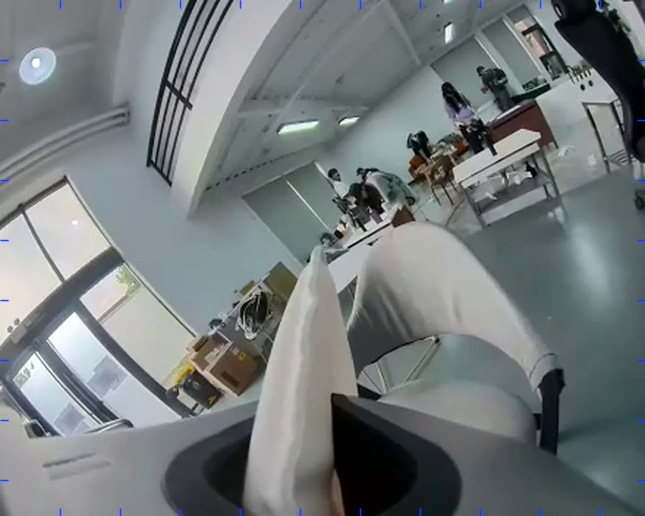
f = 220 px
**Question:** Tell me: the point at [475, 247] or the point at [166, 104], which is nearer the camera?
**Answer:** point at [475, 247]

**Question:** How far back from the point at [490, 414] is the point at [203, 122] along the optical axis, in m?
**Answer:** 1.88

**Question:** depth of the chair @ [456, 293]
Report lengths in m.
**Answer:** 0.39

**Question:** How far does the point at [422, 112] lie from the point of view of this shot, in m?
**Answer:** 5.05

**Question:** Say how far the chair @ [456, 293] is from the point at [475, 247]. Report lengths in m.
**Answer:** 1.57

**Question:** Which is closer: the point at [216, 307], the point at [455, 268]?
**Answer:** point at [455, 268]

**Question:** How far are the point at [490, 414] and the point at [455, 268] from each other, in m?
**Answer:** 0.30

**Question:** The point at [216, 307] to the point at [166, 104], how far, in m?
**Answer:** 3.08

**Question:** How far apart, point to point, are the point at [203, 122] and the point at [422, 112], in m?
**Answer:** 5.32

